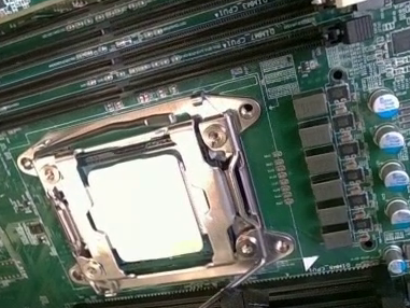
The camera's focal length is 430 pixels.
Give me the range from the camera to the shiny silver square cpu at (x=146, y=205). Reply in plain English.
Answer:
The photo places the shiny silver square cpu at (x=146, y=205) at a depth of 0.166m.
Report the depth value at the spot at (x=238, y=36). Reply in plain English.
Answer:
From where the picture was taken, the spot at (x=238, y=36) is about 0.144m away.
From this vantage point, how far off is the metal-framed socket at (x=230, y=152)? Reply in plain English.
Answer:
From the viewpoint of this photo, the metal-framed socket at (x=230, y=152) is 0.156m away.
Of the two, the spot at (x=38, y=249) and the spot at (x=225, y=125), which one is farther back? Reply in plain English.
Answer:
Between the spot at (x=38, y=249) and the spot at (x=225, y=125), the object deeper in the scene is the spot at (x=38, y=249).
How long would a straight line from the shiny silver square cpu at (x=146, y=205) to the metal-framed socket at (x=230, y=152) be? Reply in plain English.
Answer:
Going straight from the shiny silver square cpu at (x=146, y=205) to the metal-framed socket at (x=230, y=152) covers 0.040m.
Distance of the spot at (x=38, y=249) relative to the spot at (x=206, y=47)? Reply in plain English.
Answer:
The real-world distance between the spot at (x=206, y=47) and the spot at (x=38, y=249) is approximately 0.122m.
